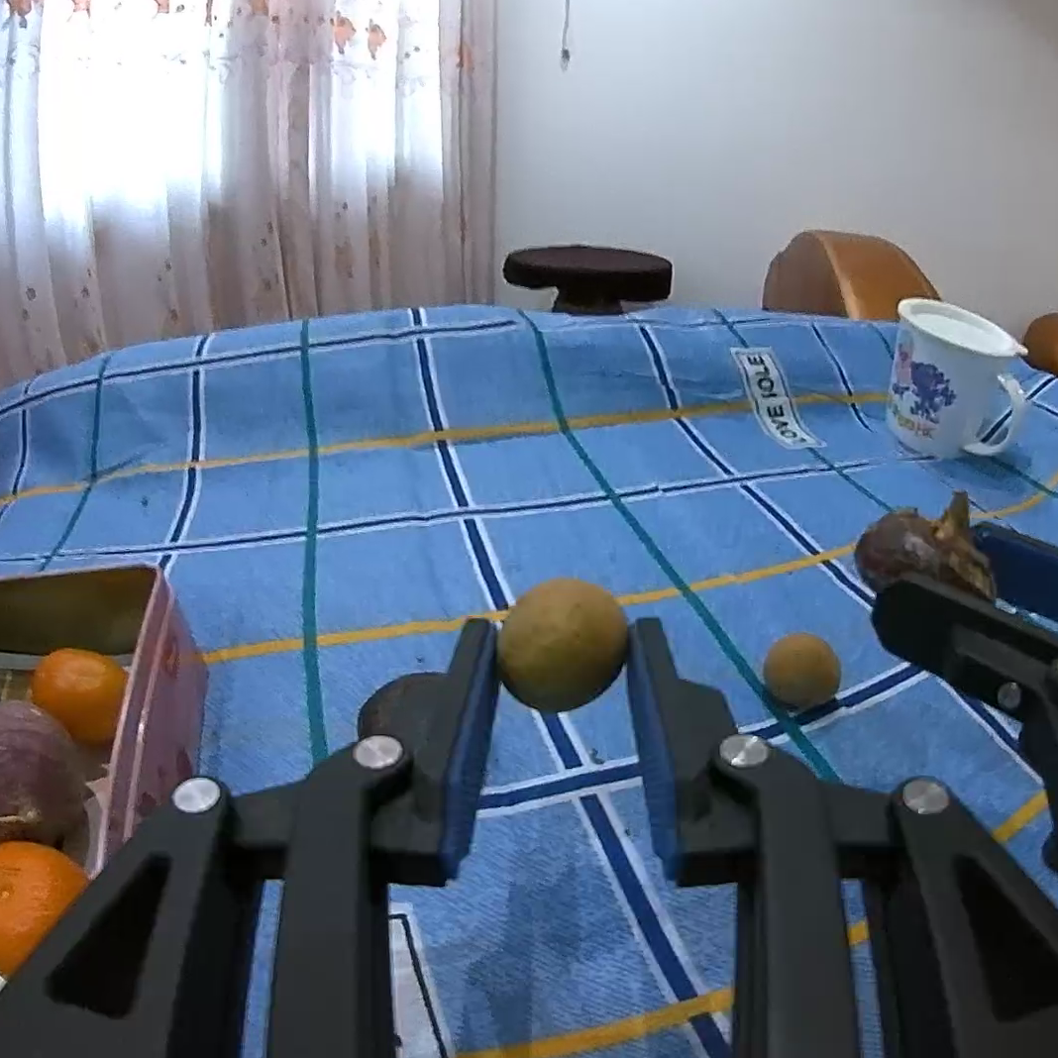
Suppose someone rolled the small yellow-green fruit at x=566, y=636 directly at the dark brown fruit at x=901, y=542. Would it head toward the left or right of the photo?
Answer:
Right.
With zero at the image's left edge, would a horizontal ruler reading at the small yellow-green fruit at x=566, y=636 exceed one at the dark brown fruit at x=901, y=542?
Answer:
No.
